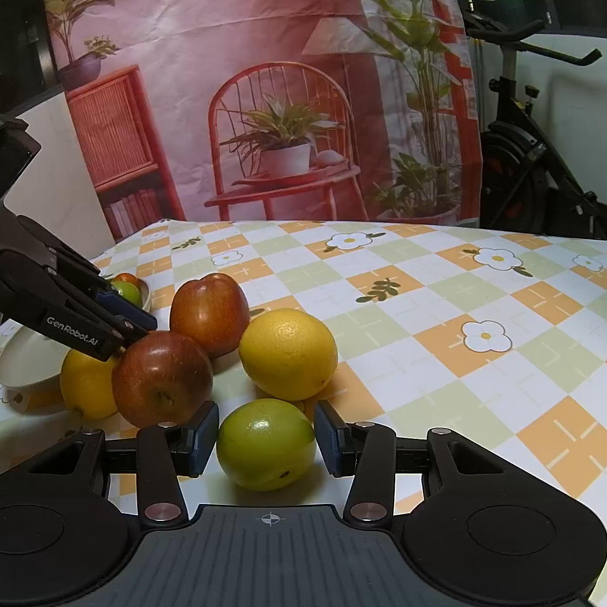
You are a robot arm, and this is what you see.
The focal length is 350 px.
Operator: If a card slides sideways across the lens and the red apple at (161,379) is still visible after the lemon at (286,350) is hidden, which side did the card come from, right or left?
[A] left [B] right
Robot: B
Operator: Which side of the red apple is the inner side, facing the green fruit at (265,440), in the image, left or right?
[A] right [B] left
Robot: A
Operator: If a second camera were placed far out along the first camera's view direction, facing back at it, which object would it see as closer, the green fruit at (265,440) or the red apple?
[A] the green fruit [B] the red apple
Robot: B
Operator: Which would a tape measure from the camera show a smaller reading for, the green fruit at (265,440) or the lemon?
[A] the green fruit [B] the lemon
Robot: A
